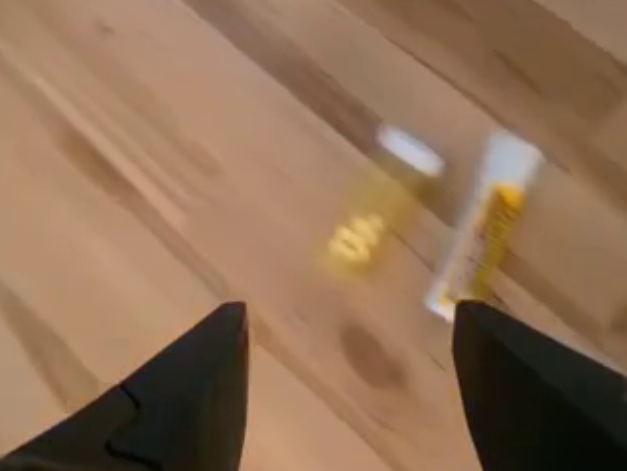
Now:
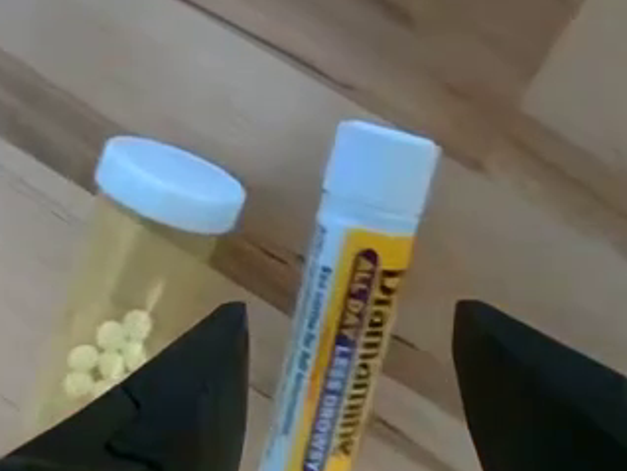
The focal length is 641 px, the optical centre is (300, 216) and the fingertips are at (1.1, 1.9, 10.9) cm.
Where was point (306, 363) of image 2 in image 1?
[459, 244]
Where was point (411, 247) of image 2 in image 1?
[523, 200]
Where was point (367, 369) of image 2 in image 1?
[490, 254]
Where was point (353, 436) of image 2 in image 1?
[477, 286]
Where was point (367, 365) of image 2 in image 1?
[490, 252]
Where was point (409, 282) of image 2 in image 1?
[519, 218]
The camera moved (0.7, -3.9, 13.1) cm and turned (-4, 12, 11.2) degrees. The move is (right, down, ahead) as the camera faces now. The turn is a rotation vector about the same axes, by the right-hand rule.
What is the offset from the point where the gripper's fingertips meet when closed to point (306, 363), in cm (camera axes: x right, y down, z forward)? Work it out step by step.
In image 1: (459, 244)
Lens distortion: small
Corrected for the turn = (459, 244) rotated by (4, -12, -11.2) degrees = (320, 182)
Shift in y = 182 − 363 = -181 px
Pixels from centre = 182 − 216 = -34 px
Depth = (focal length × move down − pixels from centre × move ahead) / shift = (641 × (-3.9) − (-34) × 13.1) / (-181) = (-2499.9 − (-445.4)) / (-181) = -2054.5 / (-181) = 11.4 cm
Right of the camera = (x − centre x) × depth / focal length = (306 − 300) × 11.4 / 641 = 0.1 cm
Down from the camera = (y − centre y) × depth / focal length = (363 − 216) × 11.4 / 641 = 2.6 cm
Offset = (right, down, depth) − fingertips = (0.1, 2.6, 11.4) − (1.1, 1.9, 10.9) = (-1.0, 0.7, 0.5) cm
Between the fingers? yes
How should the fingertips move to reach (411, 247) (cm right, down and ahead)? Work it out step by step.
In image 1: (523, 200)
Lens distortion: small
Corrected for the turn = (523, 200) rotated by (4, -12, -11.2) degrees = (371, 128)
Shift in y = 128 − 247 = -119 px
Pixels from centre = 128 − 216 = -88 px
Depth = (focal length × move down − pixels from centre × move ahead) / shift = (641 × (-3.9) − (-88) × 13.1) / (-119) = (-2499.9 − (-1152.8)) / (-119) = -1347.1 / (-119) = 11.3 cm
Right of the camera = (x − centre x) × depth / focal length = (411 − 300) × 11.3 / 641 = 2.0 cm
Down from the camera = (y − centre y) × depth / focal length = (247 − 216) × 11.3 / 641 = 0.5 cm
Offset = (right, down, depth) − fingertips = (2.0, 0.5, 11.3) − (1.1, 1.9, 10.9) = (0.9, -1.4, 0.4) cm
Between the fingers? maybe
